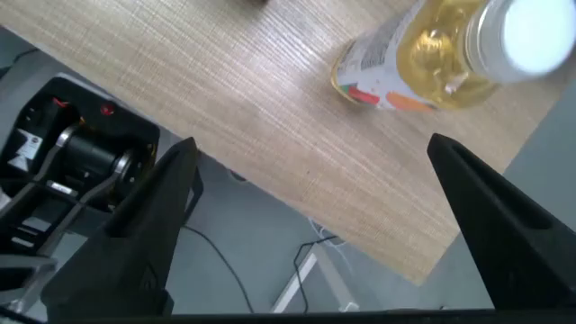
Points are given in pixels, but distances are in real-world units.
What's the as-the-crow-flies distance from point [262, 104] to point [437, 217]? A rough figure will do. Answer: 24 cm
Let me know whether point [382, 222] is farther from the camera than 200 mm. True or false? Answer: true
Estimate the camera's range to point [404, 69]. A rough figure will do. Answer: 16 cm
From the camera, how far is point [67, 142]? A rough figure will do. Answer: 76 cm
